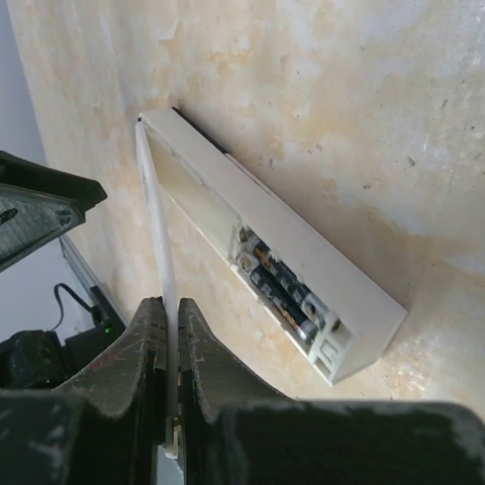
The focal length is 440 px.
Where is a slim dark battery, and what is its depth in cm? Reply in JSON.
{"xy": [264, 280], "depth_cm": 15.2}
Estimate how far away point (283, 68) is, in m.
0.15
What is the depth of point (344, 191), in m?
0.14
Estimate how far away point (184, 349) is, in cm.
9.8
